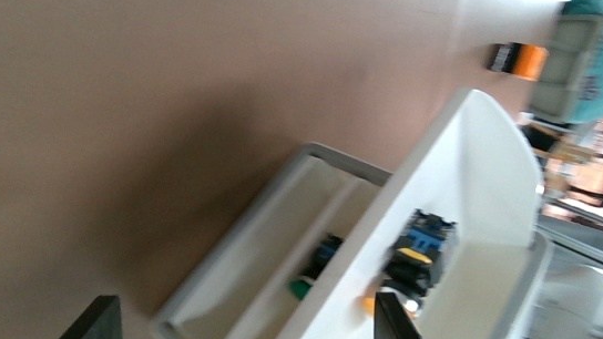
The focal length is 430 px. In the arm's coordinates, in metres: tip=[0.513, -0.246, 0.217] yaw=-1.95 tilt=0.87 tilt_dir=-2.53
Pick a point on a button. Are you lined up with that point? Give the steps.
Button: at (419, 253)
Where the gripper would land if it went straight down: (36, 122)
Error right in the picture ≈ 0.167 m
Error up in the picture ≈ -0.095 m
Picture right, in the arm's axes = (cos(yaw), sin(yaw)) = (cos(-1.95), sin(-1.95)) = (-0.370, -0.929)
Picture up, in the arm's axes = (-sin(yaw), cos(yaw)) = (0.929, -0.370)
Move = error right * picture right + error up * picture up = 0.167 * (-0.370, -0.929) + (-0.095) * (0.929, -0.370) = (-0.150, -0.120) m
New position = tip + move = (0.513, -0.246) + (-0.150, -0.120) = (0.363, -0.366) m
Distance to move = sqrt((-0.150)^2 + (-0.120)^2) = 0.192 m
Lined up (within 0.02 m)? 0.192 >= 0.02, so no
